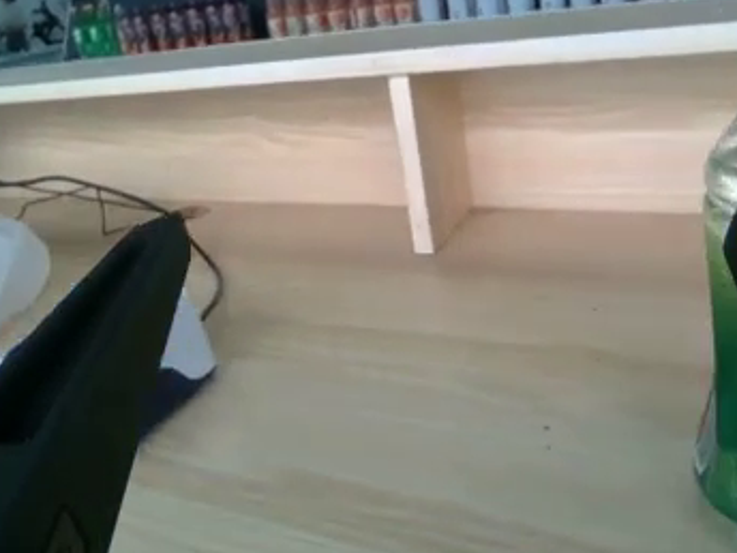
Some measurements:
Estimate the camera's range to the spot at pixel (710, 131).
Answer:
52.7 centimeters
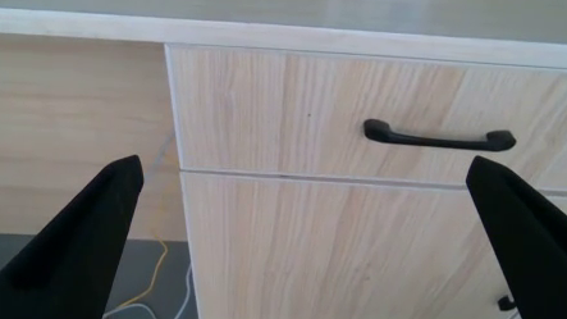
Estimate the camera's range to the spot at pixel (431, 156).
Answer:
39.3 centimeters
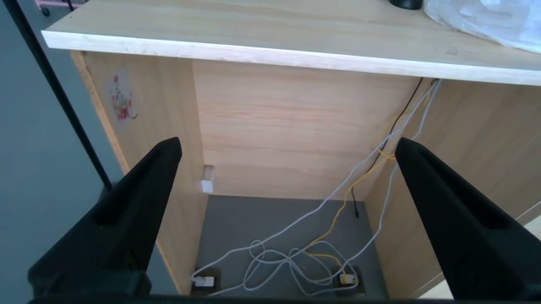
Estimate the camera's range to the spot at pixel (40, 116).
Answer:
134.6 centimeters
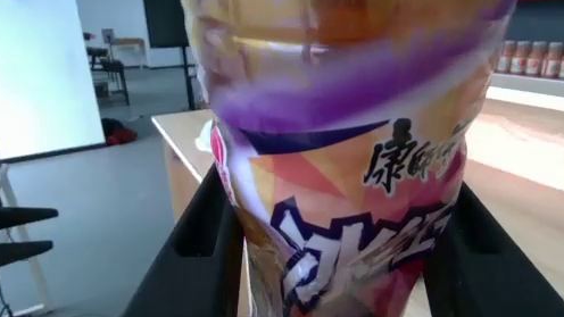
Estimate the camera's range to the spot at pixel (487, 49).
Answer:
6.1 centimeters
